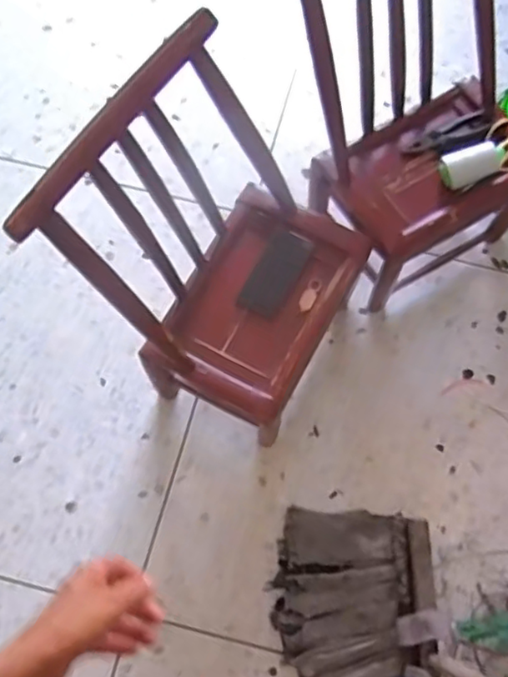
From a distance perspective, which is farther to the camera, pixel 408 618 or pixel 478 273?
pixel 478 273

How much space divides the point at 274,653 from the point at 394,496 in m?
0.373

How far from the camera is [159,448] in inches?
50.94

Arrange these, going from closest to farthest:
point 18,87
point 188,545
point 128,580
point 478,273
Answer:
point 128,580 → point 188,545 → point 478,273 → point 18,87

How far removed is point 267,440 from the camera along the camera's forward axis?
1.282m

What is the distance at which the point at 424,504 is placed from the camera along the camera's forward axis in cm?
125.1

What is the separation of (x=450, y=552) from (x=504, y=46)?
1286 mm

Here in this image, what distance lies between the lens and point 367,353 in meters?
1.346

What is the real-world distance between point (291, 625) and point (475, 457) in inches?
19.39

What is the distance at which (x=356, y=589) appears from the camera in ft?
3.772

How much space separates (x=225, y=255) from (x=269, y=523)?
1.760ft

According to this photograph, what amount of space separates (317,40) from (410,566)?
3.048 ft

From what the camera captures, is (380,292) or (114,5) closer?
(380,292)

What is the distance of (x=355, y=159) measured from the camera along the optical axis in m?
1.187

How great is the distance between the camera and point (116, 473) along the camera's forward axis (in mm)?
1282

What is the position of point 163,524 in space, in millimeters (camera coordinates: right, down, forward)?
(-178, 369, 1254)

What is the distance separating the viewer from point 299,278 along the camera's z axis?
3.633 feet

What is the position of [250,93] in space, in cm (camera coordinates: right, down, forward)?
(-0.8, -63.0, 160.4)

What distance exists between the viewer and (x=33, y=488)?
128.1 cm

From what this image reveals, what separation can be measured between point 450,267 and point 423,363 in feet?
0.797

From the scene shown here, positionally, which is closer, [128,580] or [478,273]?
[128,580]

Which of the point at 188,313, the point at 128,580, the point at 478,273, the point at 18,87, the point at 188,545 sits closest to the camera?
the point at 128,580

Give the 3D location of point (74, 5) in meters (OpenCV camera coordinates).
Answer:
(-0.486, -0.904, 1.699)
